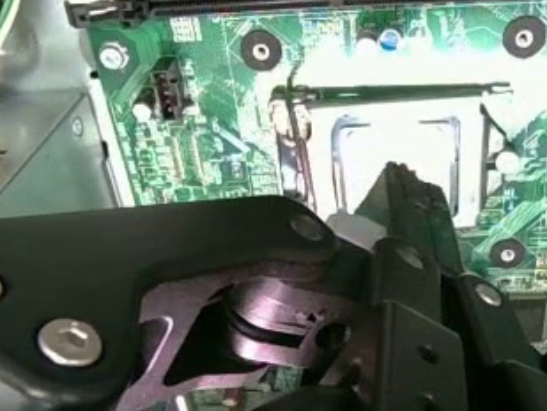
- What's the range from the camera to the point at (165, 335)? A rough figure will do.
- 10 centimeters.
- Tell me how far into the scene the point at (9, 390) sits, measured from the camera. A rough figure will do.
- Approximately 7 centimeters.
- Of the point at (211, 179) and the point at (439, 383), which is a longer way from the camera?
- That would be the point at (211, 179).
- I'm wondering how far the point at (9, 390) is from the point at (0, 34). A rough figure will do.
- 16 centimeters or so.
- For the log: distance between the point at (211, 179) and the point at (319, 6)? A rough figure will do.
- Looks like 7 centimeters.
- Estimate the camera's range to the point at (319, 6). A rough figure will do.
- 19 centimeters or so.
